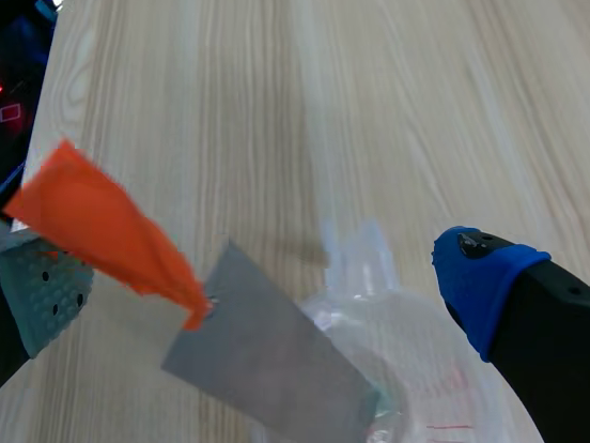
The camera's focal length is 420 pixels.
**Question:** Which has more distance from the camera: point (475, 75) or point (402, 304)?
**Answer:** point (475, 75)

**Question:** What's the camera depth reading for point (291, 169) (cm)?
**Answer:** 30.1

**Question:** What distance is there between point (45, 42) and point (291, 169) (cm)?
**Answer:** 97.8

